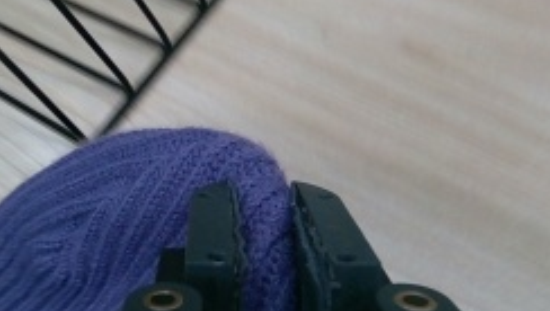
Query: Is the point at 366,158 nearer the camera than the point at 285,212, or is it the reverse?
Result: Closer: the point at 285,212
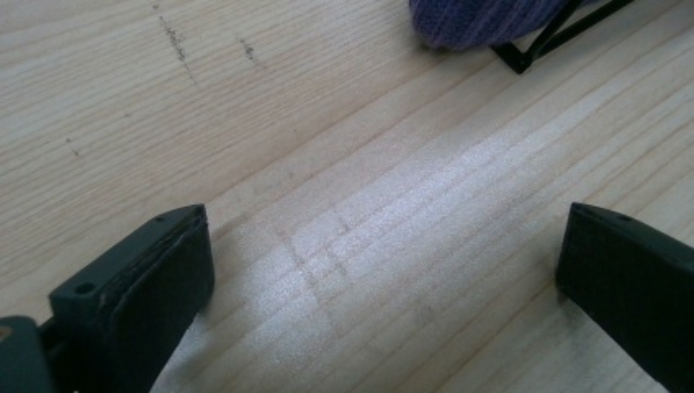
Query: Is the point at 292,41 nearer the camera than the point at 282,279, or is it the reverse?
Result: Closer: the point at 282,279
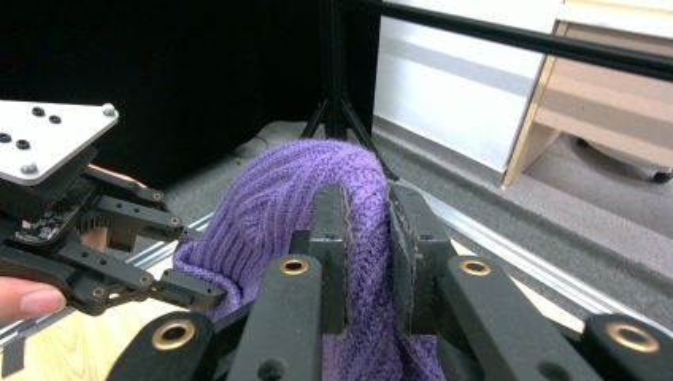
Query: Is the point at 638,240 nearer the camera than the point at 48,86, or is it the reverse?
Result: Closer: the point at 48,86
